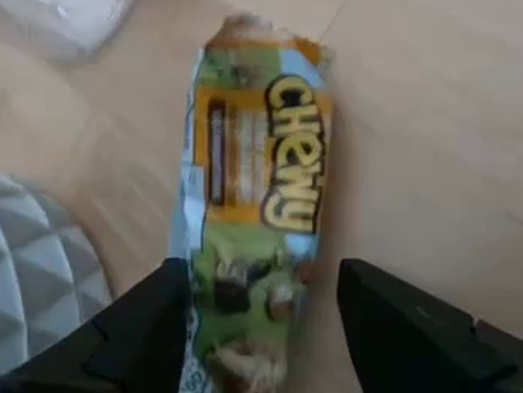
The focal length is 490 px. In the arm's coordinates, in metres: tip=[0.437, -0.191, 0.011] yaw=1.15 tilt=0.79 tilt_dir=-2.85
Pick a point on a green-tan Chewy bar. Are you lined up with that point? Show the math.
Green-tan Chewy bar: at (253, 207)
Going straight down, the gripper lands at: (263, 276)
Offset right in the image ≈ 0.001 m
Offset up in the image ≈ 0.016 m
Image right, in the arm's axes = (cos(yaw), sin(yaw)) = (cos(1.15), sin(1.15)) = (0.408, 0.913)
Image up, in the arm's axes = (-sin(yaw), cos(yaw)) = (-0.913, 0.408)
Move = offset right × image right + offset up × image up = 0.001 × (0.408, 0.913) + 0.016 × (-0.913, 0.408) = (-0.014, 0.007) m
Goal = tip + move = (0.437, -0.191) + (-0.014, 0.007) = (0.423, -0.184) m
Length of the move = √((-0.014)² + 0.007²) = 0.016 m
Lined up (within 0.02 m)? 0.016 < 0.02, so yes
